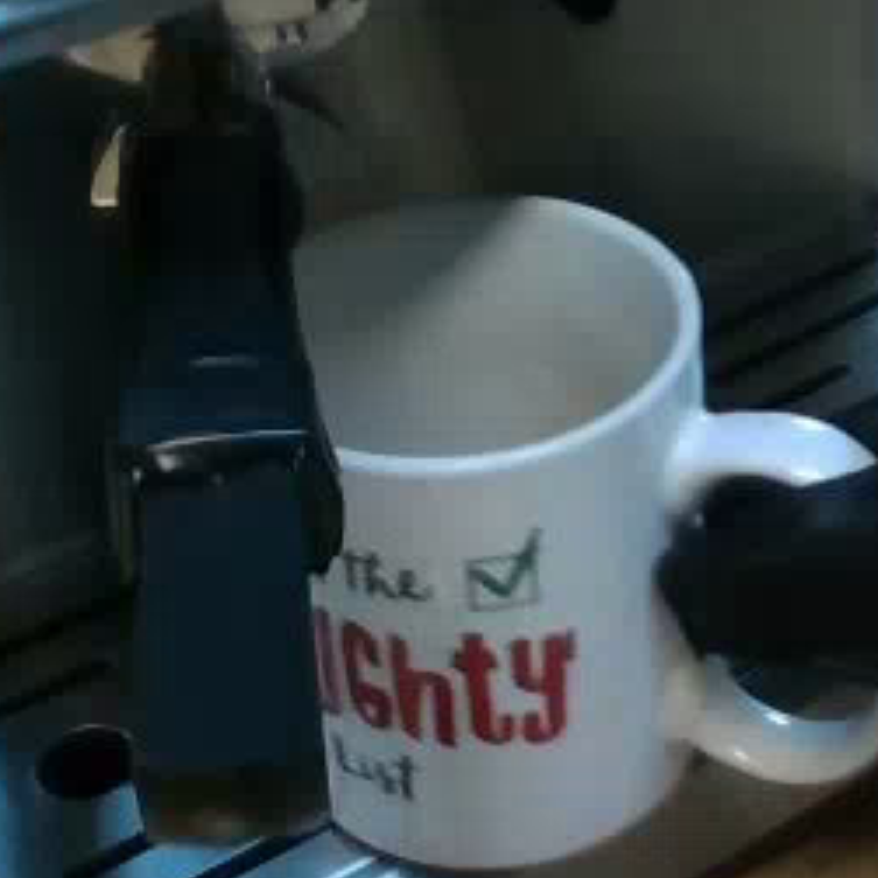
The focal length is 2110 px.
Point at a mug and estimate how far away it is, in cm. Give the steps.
Location: (519, 697)
Endpoints: (560, 204), (627, 827)
Span in pixels = √((627 - 560)² + (827 - 204)²) = 627 px
Real span ≈ 11.3 cm
Distance from the camera = focal length × real span / span in pixels = 2110 × 11.3 / 627 = 38.0 cm
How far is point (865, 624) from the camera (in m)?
0.326
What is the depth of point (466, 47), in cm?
43.6
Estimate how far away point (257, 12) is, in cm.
30.9
